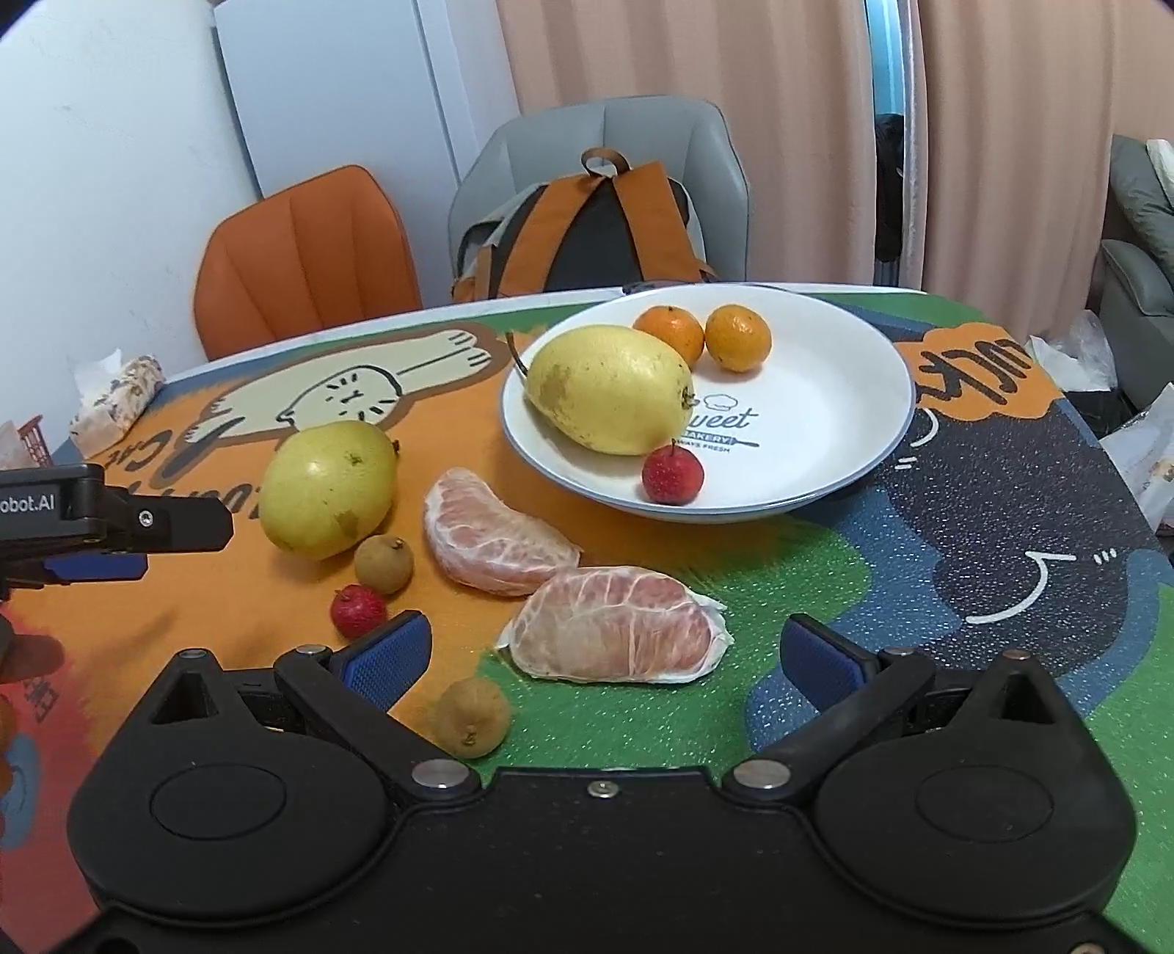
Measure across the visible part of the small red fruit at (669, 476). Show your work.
True span ≈ 2.6 cm
Edge pixels: (642, 484), (702, 467)
Apparent span = sqrt((702 - 642)^2 + (484 - 467)^2) = 62 px
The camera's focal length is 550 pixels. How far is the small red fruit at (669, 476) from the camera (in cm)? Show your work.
Depth = focal length * true span / apparent span = 550 * 2.6 / 62 = 23.1 cm
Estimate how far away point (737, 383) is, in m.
0.30
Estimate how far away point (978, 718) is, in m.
0.06
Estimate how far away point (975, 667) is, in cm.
16.1
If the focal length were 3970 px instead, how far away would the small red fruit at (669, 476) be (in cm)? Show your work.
Depth = focal length * true span / apparent span = 3970 * 2.6 / 62 = 166.5 cm
